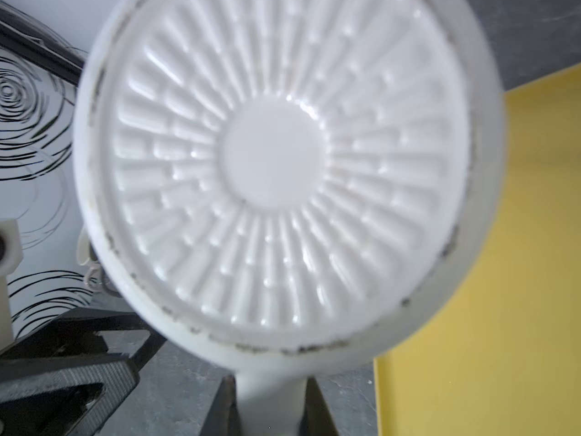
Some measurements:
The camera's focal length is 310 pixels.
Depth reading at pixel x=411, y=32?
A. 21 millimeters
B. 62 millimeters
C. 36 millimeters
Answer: B
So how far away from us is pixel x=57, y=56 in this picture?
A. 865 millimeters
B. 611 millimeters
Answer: B
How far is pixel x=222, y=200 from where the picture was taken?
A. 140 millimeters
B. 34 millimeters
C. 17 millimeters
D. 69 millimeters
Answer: D
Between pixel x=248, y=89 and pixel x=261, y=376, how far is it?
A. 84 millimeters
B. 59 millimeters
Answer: B
